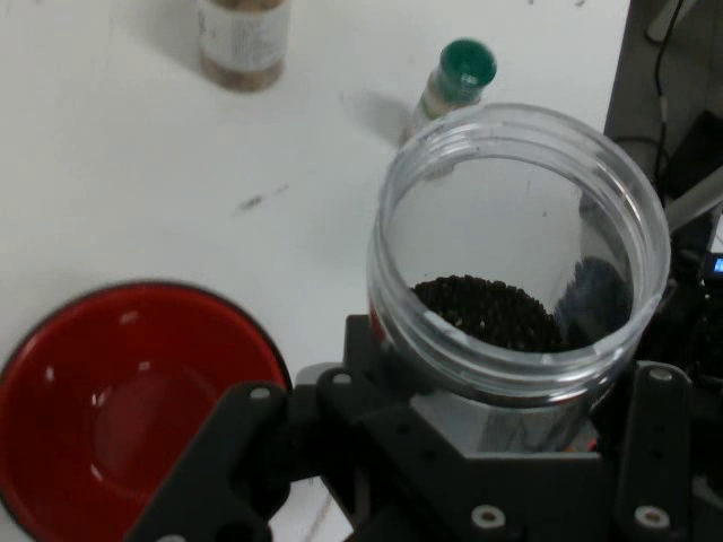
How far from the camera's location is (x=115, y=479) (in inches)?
15.84

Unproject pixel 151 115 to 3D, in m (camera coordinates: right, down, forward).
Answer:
(-0.151, -0.111, 0.493)

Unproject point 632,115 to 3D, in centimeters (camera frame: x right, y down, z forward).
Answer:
(50.0, -28.7, 127.8)

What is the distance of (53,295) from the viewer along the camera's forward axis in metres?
0.437

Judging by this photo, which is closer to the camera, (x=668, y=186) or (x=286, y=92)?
(x=286, y=92)

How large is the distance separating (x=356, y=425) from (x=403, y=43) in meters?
0.484

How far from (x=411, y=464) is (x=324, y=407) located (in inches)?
1.40

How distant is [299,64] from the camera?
0.531 meters

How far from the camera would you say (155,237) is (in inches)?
18.18

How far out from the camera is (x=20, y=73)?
485 millimetres

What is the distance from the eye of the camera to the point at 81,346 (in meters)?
0.387

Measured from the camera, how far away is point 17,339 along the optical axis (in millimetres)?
425

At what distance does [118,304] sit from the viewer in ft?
1.258

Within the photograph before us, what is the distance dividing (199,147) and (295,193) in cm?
7.6

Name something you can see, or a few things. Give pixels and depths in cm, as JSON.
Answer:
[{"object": "red bowl", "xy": [125, 395], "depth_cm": 41.5}, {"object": "spice jar", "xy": [240, 43], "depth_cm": 45.8}, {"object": "shaker", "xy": [458, 77], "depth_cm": 42.9}]

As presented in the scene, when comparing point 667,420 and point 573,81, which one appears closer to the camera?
point 667,420

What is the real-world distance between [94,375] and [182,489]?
0.323 metres

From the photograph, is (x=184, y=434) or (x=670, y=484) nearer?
(x=670, y=484)
